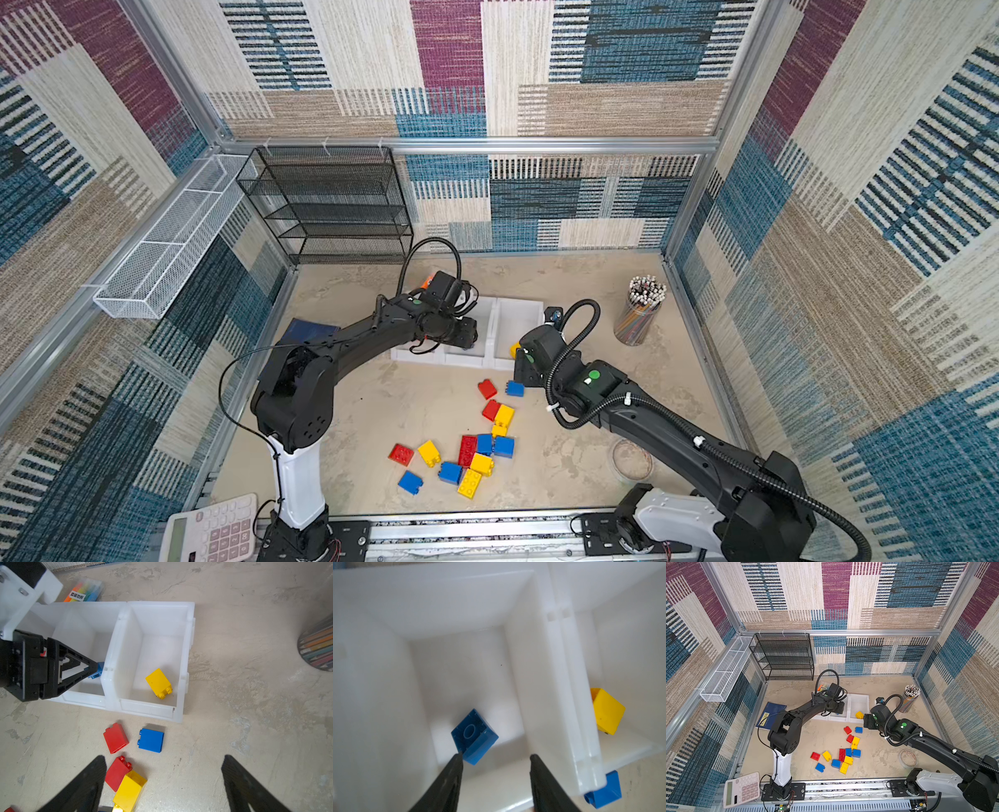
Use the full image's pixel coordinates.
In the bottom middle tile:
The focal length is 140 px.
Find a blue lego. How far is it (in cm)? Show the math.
Position in the image: (475, 737)
Edge pixels: (458, 724), (487, 751)
Size in pixels = sqrt((487 - 458)^2 + (751 - 724)^2) = 40 px
Real size: about 3.6 cm
Depth = focal length * real size / size in pixels = 140 * 3.6 / 40 = 12.6 cm
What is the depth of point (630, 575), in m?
0.12
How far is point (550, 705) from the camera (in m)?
0.10
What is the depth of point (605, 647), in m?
0.17
